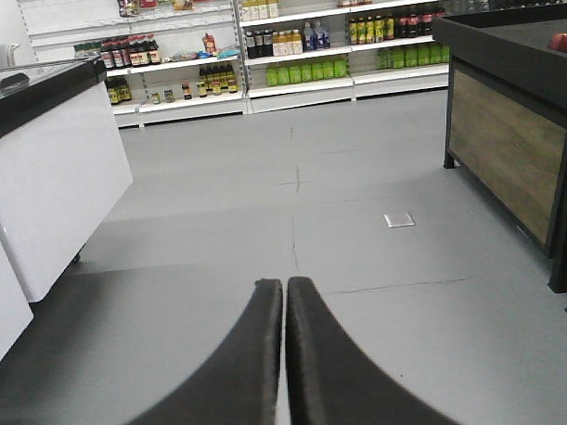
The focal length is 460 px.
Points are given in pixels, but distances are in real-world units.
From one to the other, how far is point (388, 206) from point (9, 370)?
1605 millimetres

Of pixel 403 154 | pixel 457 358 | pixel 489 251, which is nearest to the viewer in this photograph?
pixel 457 358

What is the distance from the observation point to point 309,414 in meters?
0.067

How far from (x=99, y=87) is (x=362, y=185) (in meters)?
1.333

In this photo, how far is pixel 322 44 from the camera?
3.814m

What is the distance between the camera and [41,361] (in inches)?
59.37

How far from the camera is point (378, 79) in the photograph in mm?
3796

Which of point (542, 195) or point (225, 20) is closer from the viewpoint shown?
point (542, 195)

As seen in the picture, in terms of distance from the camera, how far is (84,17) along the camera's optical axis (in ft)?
12.995

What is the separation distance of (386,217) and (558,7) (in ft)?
4.176

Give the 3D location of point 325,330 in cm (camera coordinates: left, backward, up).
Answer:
(-0.8, -9.0, -2.3)

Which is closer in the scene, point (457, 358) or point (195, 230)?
point (457, 358)

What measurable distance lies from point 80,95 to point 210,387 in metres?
1.665

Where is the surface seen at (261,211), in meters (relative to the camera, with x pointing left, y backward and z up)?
(0.112, -2.267, 0.007)

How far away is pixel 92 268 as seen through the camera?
1977 mm

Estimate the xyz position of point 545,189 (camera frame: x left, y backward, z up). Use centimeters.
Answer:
(-82.7, -147.0, 7.3)

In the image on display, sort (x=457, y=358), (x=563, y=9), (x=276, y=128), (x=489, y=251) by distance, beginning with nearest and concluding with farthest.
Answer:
(x=457, y=358) → (x=489, y=251) → (x=563, y=9) → (x=276, y=128)

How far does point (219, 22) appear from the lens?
3.942 metres

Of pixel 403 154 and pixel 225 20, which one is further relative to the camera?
pixel 225 20

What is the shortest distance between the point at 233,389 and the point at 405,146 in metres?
2.867

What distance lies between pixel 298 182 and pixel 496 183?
1.033 m

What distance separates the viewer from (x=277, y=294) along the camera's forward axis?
0.107 m

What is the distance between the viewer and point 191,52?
4.048 m
